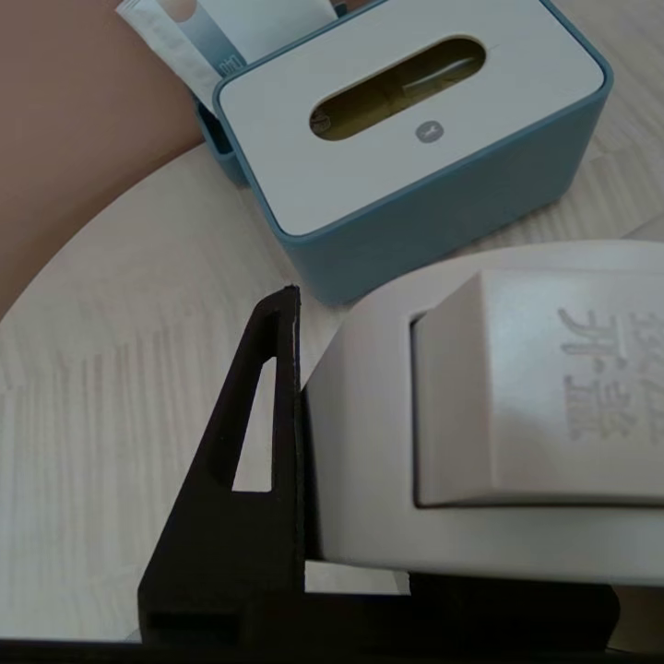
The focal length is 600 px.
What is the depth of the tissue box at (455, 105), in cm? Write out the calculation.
True span ~ 17.4 cm
Edge pixels: (260, 201), (587, 41)
Span in the image = sqrt((587 - 260)**2 + (201 - 41)**2) = 364 px
Depth = focal length * true span / span in the image = 600 * 17.4 / 364 = 28.7 cm
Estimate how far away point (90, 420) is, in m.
0.375
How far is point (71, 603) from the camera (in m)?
0.333
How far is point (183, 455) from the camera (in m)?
0.353
